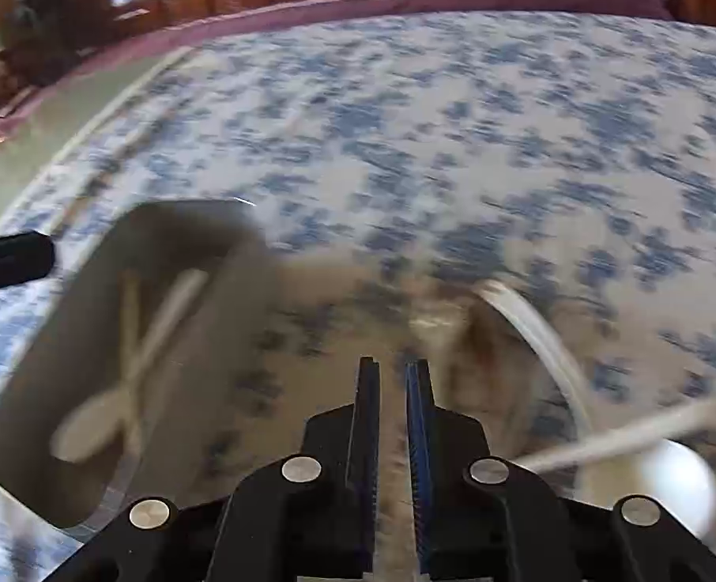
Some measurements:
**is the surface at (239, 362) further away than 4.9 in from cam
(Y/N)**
Y

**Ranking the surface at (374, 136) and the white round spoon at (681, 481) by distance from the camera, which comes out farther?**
The surface at (374, 136) is more distant.

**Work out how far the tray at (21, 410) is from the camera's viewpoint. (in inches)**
I'd estimate 9 in.

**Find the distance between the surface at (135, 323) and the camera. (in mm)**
I'd say 295 mm.

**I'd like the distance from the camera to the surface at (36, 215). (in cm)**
About 46 cm from the camera.

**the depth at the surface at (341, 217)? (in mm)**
Roughly 334 mm.

